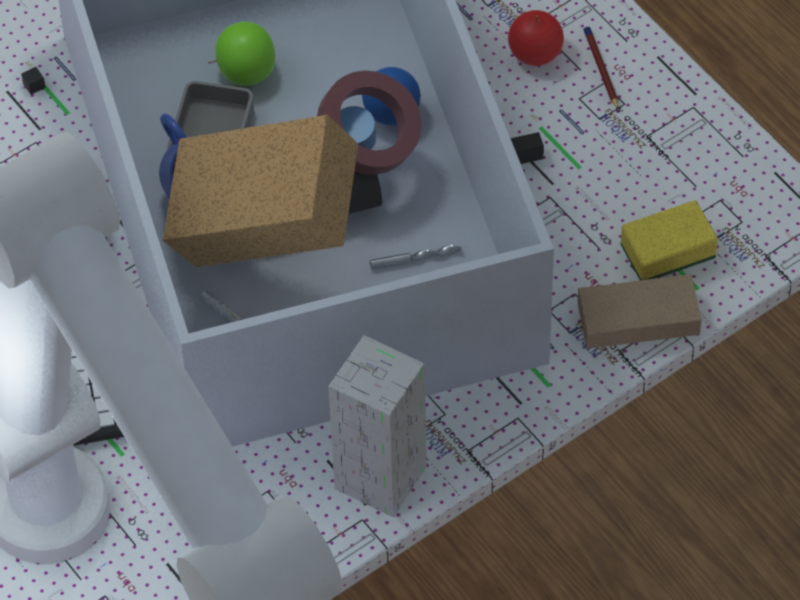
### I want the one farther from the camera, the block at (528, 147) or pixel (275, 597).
block at (528, 147)

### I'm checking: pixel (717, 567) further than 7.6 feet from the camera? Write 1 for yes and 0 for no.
1

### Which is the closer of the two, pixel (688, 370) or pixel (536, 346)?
pixel (536, 346)

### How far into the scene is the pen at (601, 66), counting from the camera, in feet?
13

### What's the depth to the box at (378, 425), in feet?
11

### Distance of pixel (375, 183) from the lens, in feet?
13

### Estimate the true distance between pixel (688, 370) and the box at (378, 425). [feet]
4

